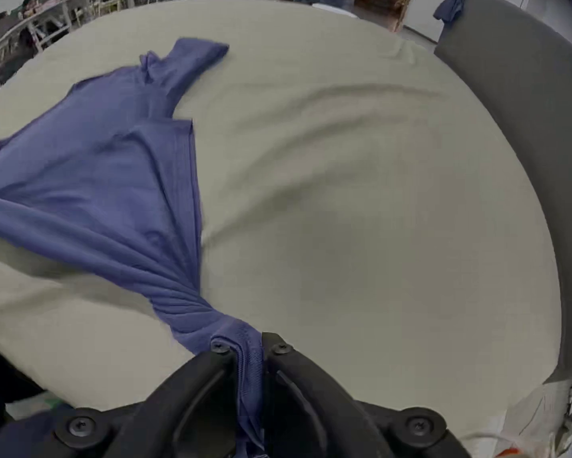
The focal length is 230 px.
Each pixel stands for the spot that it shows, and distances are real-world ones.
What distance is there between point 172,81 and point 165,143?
0.19m

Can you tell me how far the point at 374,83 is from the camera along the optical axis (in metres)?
0.36

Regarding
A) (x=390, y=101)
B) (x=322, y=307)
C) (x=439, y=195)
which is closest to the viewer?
(x=322, y=307)

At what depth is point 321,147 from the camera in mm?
245

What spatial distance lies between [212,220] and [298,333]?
0.12 meters

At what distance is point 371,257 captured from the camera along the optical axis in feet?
0.65

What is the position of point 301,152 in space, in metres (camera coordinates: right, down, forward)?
(0.018, -0.082, 0.236)

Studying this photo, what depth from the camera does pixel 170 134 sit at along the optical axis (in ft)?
0.57

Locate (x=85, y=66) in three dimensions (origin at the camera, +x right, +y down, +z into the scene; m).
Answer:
(-0.437, -0.392, 0.288)

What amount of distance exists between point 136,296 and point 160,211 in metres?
0.07

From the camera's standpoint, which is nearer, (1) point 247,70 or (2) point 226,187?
(2) point 226,187

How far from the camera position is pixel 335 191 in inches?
8.71

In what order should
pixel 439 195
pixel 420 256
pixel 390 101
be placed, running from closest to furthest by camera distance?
pixel 420 256
pixel 439 195
pixel 390 101

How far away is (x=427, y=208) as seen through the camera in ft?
0.78

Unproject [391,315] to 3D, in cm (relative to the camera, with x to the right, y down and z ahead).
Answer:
(9.4, 7.3, 17.8)

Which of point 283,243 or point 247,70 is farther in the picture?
point 247,70

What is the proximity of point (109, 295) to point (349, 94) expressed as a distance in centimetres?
40.4

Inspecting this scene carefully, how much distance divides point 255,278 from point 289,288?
0.03 m

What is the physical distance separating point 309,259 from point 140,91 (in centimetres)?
31.6

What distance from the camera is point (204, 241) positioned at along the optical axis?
17.7 centimetres

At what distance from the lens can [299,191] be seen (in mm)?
213

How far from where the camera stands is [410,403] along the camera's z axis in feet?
0.48

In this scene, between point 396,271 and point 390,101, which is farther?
point 390,101
